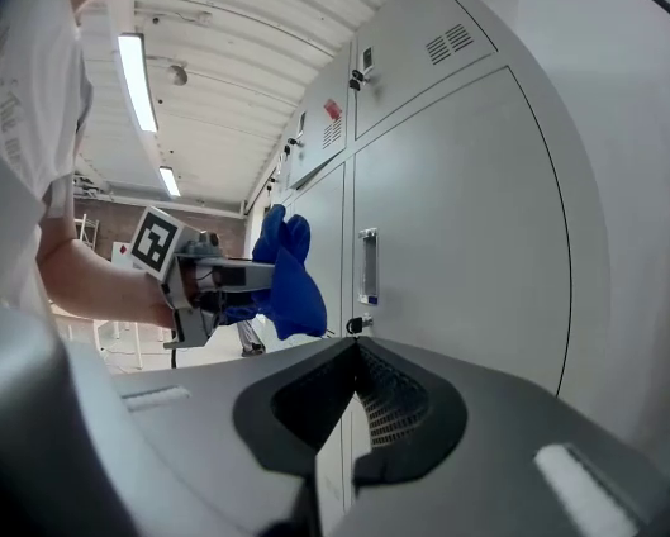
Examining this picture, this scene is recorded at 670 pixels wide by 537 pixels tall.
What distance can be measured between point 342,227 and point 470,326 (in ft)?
0.799

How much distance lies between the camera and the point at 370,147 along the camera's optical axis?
266 millimetres

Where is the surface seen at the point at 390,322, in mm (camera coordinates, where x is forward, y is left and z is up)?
(231, -68, -69)

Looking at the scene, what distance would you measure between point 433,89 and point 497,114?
0.339 ft

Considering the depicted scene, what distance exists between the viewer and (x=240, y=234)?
4.455m

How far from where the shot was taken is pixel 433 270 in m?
0.182

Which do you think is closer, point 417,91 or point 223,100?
point 417,91

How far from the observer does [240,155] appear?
2.477 meters

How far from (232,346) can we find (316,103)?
3.916 metres

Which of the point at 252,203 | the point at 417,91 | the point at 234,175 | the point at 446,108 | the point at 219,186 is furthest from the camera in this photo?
the point at 252,203

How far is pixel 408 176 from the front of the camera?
20.7 centimetres

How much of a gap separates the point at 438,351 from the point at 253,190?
4.250 m

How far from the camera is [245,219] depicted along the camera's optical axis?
446.2 cm

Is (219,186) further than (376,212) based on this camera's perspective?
Yes

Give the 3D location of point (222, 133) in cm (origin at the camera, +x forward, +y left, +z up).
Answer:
(194.3, 150.5, 167.0)

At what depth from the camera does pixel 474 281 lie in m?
0.146

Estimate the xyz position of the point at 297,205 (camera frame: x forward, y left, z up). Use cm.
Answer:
(52.5, 11.1, 17.7)

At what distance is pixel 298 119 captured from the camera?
23.09 inches

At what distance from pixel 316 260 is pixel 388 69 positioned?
0.403 m

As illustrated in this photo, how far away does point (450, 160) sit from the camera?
15.9 cm

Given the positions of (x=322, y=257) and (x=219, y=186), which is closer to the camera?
(x=322, y=257)

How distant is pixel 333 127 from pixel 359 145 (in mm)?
133

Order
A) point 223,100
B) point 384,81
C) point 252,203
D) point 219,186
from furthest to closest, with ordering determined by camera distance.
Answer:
point 252,203, point 219,186, point 223,100, point 384,81
